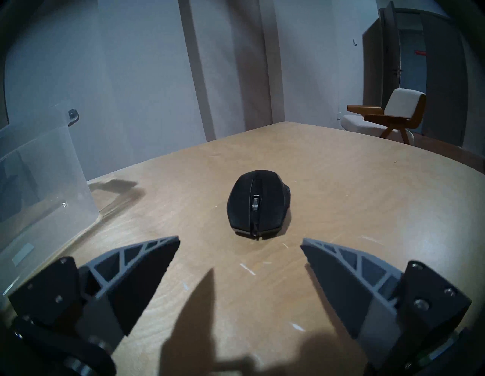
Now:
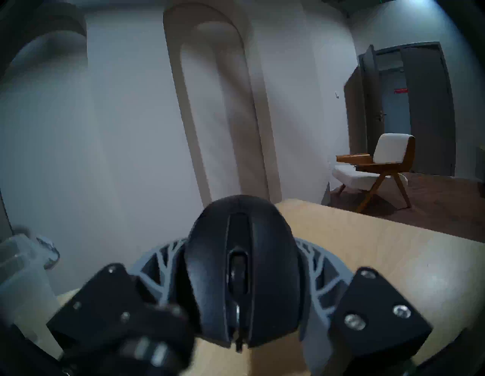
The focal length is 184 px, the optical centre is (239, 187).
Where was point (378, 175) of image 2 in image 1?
[385, 128]
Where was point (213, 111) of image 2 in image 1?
[220, 44]
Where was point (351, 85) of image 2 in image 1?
[371, 36]
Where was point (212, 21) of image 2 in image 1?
out of view
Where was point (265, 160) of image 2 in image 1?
[271, 100]
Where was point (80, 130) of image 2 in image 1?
[88, 64]
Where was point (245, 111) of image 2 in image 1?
[254, 46]
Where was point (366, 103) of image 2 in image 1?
[384, 56]
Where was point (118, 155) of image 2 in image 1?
[124, 85]
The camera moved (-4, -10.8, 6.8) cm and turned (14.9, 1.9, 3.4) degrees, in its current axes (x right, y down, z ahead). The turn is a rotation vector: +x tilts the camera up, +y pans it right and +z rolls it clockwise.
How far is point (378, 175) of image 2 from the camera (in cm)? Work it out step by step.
Same point in image 1: (385, 128)
Lens distortion: too large to triangulate
Depth ≈ 176.1 cm
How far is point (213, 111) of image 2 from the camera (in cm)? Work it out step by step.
Same point in image 1: (220, 44)
Lens distortion: too large to triangulate
Depth ≈ 152.2 cm
